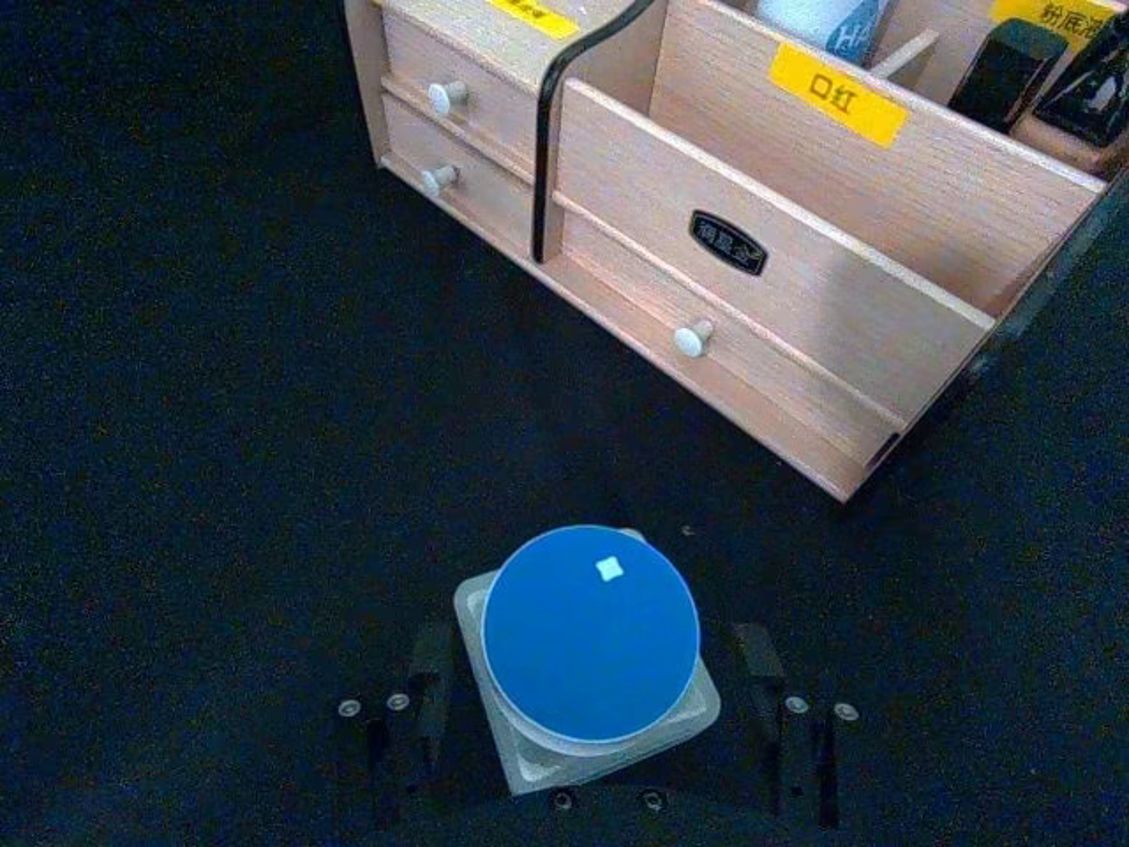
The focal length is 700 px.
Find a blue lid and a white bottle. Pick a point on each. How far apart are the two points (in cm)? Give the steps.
Blue lid: pixel (590, 622), depth ~ 17.0 cm
White bottle: pixel (840, 27), depth ~ 23.7 cm
Gap across the image ~ 20.5 cm
Depth gap = 23.7 - 17.0 = 6.7 cm
Total distance = sqrt(gap across the image**2 + depth gap**2) = sqrt(20.5**2 + 6.7**2) = 21.6 cm
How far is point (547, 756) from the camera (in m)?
0.170
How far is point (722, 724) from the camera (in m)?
0.214
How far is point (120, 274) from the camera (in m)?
0.300
